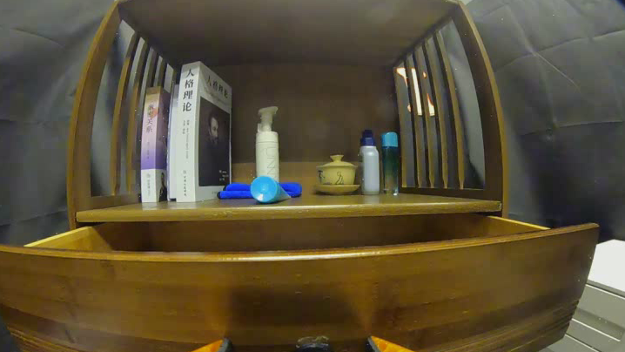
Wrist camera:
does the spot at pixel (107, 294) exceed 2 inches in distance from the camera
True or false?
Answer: True
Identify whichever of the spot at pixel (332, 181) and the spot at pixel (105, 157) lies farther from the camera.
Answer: spot at pixel (105, 157)
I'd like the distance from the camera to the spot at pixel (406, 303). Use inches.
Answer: 5.4
